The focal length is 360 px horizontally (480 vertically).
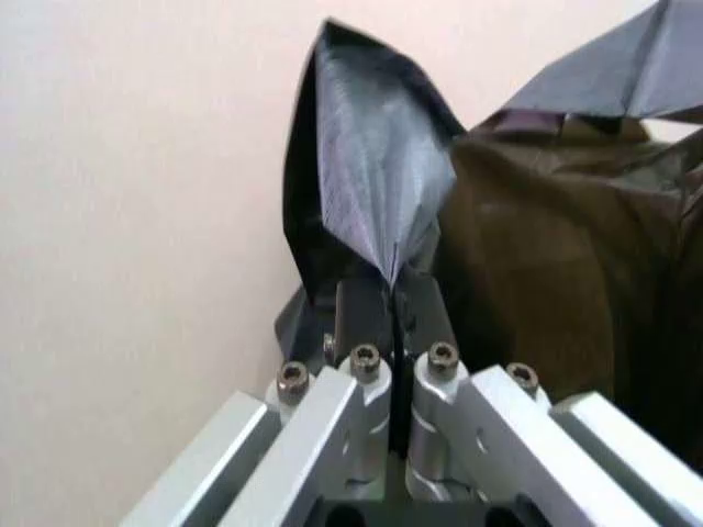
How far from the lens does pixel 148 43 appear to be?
33.3cm

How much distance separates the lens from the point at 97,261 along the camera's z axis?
1.073 ft

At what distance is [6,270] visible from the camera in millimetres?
300

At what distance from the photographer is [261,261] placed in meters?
0.39

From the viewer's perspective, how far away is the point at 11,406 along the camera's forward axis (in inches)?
12.06

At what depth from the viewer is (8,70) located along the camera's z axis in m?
0.29

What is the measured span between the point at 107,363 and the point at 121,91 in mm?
193

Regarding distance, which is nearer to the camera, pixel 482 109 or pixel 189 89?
pixel 189 89

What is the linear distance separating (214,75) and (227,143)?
0.170 feet

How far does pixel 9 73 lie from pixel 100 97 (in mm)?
63

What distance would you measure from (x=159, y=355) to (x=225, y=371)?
6.6cm

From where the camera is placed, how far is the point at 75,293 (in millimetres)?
321

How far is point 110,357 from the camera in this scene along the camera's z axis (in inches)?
13.20

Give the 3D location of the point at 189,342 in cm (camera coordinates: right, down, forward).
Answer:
(-16.7, 5.8, 36.4)

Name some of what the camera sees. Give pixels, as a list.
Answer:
- garbage bag (379,177)

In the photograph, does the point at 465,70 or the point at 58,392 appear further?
the point at 465,70

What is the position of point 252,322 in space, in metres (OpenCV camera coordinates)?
(-0.109, 0.045, 0.389)
